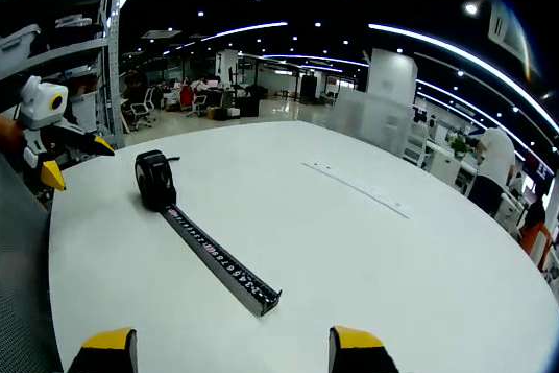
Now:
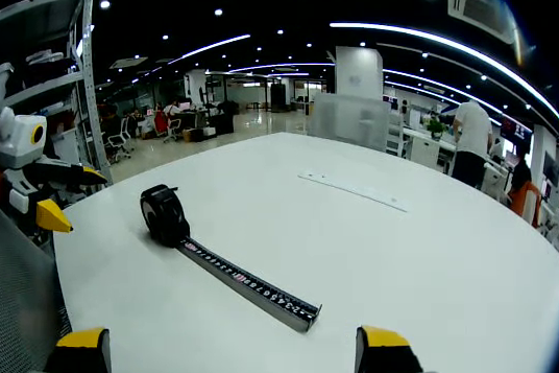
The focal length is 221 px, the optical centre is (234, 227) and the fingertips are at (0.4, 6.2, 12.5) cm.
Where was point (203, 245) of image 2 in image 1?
[185, 212]
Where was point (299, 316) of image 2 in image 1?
[256, 297]
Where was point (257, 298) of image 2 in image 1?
[220, 271]
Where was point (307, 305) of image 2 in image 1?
[267, 288]
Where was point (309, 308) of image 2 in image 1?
[269, 291]
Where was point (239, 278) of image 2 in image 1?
[208, 249]
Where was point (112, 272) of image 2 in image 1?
[96, 228]
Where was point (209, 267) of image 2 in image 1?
[184, 235]
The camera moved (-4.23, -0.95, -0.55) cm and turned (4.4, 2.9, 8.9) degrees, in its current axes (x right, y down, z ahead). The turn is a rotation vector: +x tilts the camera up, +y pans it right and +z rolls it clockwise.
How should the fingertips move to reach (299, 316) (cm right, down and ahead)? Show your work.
Same point in image 1: (256, 297)
Lens distortion: too large to triangulate
Depth ≈ 20.2 cm
Right of the camera ≈ 6.5 cm
Down from the camera ≈ 8.9 cm
From the fingertips = (right, down, depth) − fingertips = (6.5, 8.9, 20.2) − (0.4, 6.2, 12.5) = (6.1, 2.7, 7.7) cm
Would closing now pinch that exact spot? no
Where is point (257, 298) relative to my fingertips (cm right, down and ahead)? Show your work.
Same point in image 1: (220, 271)
Lens distortion: small
Without the rotation = (220, 271) rotated by (-4.4, -2.9, -8.9) degrees = (217, 292)
Parallax in x = 217 − 257 = -40 px
Pixels from centre = 217 − 234 = -17 px
Depth = (focal length × move right − pixels from centre × move ahead) / parallax = (221 × (-4.23) − (-17) × (-0.55)) / (-40) = (-934.83 − 9.35) / (-40) = -944.18 / (-40) = 23.6 cm
Right of the camera ≈ 2.5 cm
Down from the camera ≈ 7.9 cm
From the fingertips = (right, down, depth) − fingertips = (2.5, 7.9, 23.6) − (0.4, 6.2, 12.5) = (2.1, 1.7, 11.1) cm
Would closing now pinch that exact spot? no
